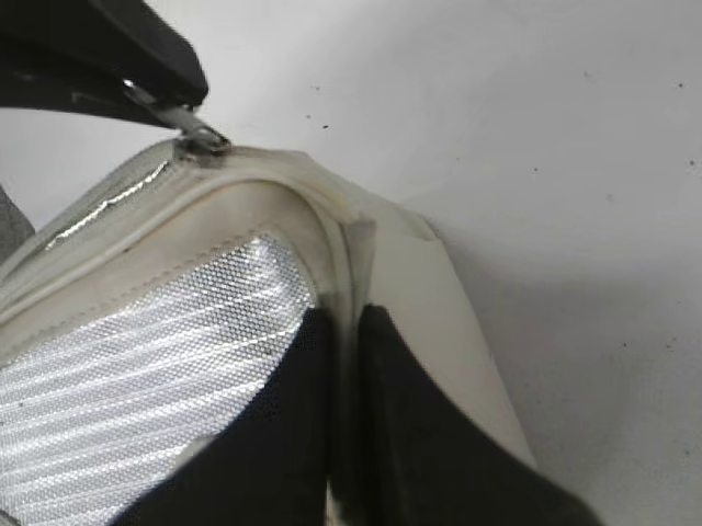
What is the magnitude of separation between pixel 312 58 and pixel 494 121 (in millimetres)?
92

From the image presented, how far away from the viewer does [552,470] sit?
216 millimetres

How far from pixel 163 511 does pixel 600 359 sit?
194 millimetres

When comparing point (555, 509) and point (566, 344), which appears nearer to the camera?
point (555, 509)

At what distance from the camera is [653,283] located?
0.206 m

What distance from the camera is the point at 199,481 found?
0.063 m

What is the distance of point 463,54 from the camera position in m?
0.234

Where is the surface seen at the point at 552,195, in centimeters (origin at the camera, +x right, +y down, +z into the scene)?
(8.1, -1.9, 22.0)

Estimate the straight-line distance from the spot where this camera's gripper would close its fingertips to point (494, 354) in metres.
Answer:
0.122

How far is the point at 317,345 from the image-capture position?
0.326 ft

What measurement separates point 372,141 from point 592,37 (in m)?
0.099

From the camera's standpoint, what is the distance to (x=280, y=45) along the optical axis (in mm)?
262

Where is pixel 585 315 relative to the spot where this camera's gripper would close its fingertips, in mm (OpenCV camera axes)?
(93, 3, 93)

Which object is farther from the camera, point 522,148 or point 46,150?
point 46,150

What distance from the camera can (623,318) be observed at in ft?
0.686

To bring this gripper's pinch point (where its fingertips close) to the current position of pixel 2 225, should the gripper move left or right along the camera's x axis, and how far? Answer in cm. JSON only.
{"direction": "left", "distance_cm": 20.6}

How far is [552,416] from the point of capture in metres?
0.217

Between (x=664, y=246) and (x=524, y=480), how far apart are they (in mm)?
176

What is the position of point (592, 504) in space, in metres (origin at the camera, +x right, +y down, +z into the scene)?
(0.093, 0.102, 0.211)

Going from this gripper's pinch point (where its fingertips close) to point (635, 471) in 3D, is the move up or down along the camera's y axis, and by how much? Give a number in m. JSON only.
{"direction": "down", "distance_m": 0.061}

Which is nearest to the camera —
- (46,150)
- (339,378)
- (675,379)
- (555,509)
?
(555,509)

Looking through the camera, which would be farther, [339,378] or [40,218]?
[40,218]

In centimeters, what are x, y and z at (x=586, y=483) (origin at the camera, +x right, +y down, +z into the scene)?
(9.1, 9.4, 21.2)

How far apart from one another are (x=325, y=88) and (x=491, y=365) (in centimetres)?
14.6

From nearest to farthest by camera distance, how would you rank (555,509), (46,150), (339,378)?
(555,509) < (339,378) < (46,150)

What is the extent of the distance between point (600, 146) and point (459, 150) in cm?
5.5

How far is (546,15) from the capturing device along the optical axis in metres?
0.223
